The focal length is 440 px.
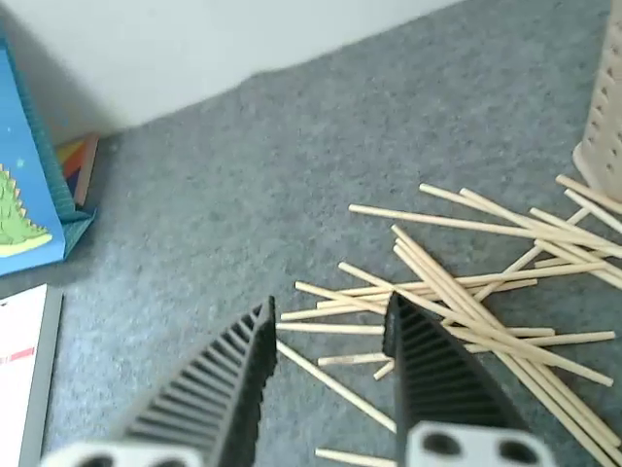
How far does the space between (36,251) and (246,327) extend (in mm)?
433

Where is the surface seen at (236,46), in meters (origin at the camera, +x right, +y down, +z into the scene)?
(-0.081, -0.211, 0.493)

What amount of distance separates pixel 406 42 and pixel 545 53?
13.9 cm

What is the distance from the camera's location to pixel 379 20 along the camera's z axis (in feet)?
1.61

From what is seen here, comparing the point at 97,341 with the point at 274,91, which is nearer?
the point at 97,341

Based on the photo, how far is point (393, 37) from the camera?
0.49 metres

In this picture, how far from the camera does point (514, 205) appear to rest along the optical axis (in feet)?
1.13

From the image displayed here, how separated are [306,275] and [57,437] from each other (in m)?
0.26

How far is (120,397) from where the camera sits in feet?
1.24

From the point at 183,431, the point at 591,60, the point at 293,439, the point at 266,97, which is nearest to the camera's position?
the point at 183,431

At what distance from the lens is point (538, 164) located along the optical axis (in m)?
0.35

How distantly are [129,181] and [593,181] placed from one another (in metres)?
0.46

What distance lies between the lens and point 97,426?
0.37m

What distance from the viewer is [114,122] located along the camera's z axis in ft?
1.82

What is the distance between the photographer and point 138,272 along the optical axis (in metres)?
0.44

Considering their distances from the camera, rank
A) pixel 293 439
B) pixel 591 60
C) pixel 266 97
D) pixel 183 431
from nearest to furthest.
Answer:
pixel 183 431, pixel 293 439, pixel 591 60, pixel 266 97

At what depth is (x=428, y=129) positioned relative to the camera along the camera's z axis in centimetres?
40.9

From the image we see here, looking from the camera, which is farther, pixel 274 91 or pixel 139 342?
pixel 274 91

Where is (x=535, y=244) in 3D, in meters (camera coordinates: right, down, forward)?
(0.160, 0.007, 0.311)

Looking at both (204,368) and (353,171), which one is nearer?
(204,368)

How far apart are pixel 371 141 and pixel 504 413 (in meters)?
0.36

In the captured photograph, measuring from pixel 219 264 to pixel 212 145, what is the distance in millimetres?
157

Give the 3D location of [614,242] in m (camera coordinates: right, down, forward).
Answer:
(0.213, 0.006, 0.306)
